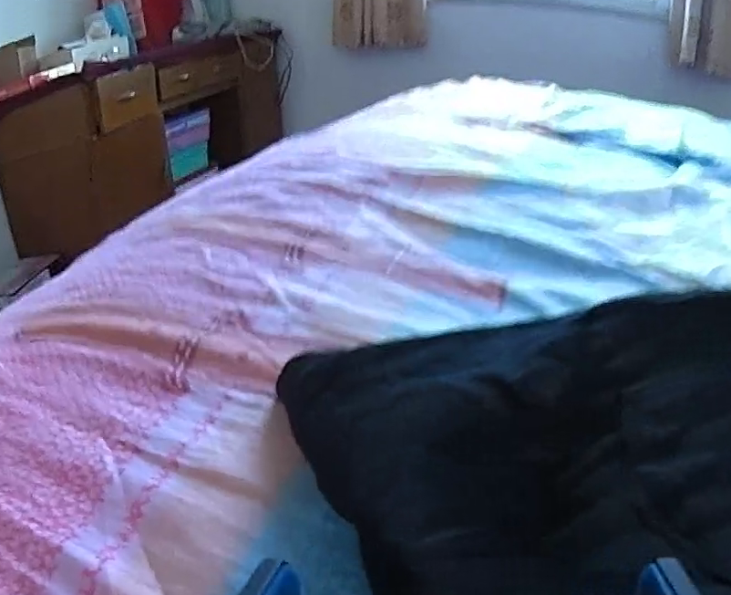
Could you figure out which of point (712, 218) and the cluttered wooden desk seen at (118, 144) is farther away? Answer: the cluttered wooden desk seen at (118, 144)
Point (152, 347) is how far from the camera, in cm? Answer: approximately 25.9cm
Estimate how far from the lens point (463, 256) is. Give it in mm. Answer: approximately 337mm
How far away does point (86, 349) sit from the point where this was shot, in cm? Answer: approximately 26.2cm
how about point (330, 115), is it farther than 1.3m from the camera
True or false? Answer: true
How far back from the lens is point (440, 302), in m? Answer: approximately 0.293m
